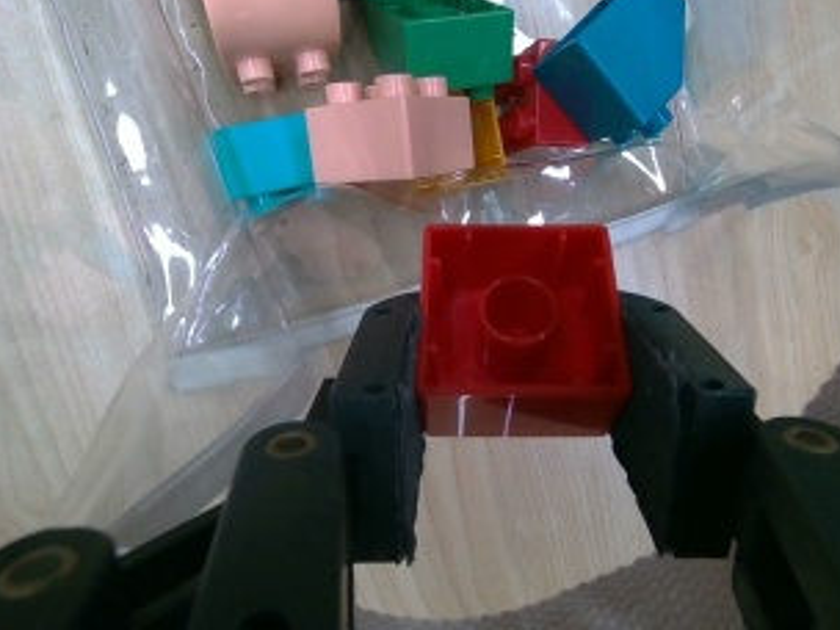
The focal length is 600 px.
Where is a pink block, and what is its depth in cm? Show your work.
Pixel: (274, 15)
Endpoints: (211, 30), (338, 30)
Apparent span = 338 - 211 = 127 px
Actual span ≈ 3.1 cm
Distance = focal length * actual span / apparent span = 600 * 3.1 / 127 = 14.6 cm
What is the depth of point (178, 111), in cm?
18.4
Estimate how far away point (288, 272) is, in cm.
19.9
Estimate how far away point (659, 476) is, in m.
0.08
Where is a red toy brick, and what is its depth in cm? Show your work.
Pixel: (520, 327)
Endpoints: (523, 227), (523, 435)
Apparent span = 435 - 227 = 208 px
Actual span ≈ 3.3 cm
Distance = focal length * actual span / apparent span = 600 * 3.3 / 208 = 9.5 cm
